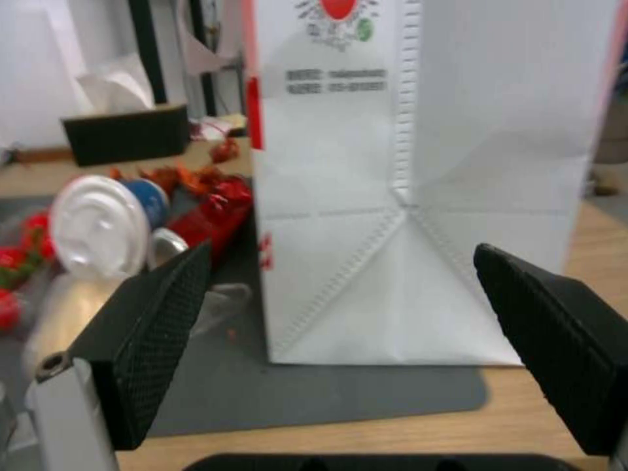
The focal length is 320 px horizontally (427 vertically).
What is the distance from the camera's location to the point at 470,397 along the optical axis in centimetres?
21.9

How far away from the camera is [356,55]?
0.546 feet

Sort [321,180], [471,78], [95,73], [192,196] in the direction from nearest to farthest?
[471,78]
[321,180]
[192,196]
[95,73]

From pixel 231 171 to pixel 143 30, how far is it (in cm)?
46.8

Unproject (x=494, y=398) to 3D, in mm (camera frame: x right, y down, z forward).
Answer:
(123, 84, 218)

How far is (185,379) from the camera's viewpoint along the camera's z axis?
24.9 cm

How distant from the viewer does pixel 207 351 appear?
0.885ft

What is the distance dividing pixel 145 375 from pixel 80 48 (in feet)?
2.799

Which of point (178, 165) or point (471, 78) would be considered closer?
point (471, 78)

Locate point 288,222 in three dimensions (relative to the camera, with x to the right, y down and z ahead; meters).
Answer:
(-0.017, -0.007, 0.200)

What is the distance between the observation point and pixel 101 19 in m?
0.764

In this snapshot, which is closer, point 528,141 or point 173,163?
point 528,141

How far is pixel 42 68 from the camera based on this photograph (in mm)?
666

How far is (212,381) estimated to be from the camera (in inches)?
9.69

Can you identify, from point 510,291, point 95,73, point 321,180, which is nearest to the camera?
point 510,291

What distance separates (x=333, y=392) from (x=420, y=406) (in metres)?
0.060

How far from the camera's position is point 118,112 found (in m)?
0.686

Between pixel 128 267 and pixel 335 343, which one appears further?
pixel 128 267

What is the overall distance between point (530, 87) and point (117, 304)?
0.190 metres

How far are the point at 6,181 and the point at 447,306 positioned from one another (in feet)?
2.720

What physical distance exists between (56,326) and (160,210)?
0.650 feet

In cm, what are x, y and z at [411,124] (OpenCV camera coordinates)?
(5.2, -4.6, 17.5)

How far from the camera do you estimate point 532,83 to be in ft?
0.515
